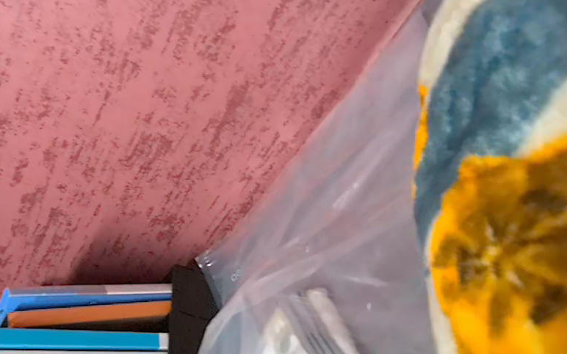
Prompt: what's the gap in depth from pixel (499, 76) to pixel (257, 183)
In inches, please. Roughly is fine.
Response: 22 in.

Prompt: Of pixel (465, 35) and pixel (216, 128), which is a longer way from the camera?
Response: Pixel (216, 128).

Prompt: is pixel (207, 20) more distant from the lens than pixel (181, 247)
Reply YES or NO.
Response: NO.

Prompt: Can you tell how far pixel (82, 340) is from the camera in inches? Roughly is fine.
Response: 25 in.

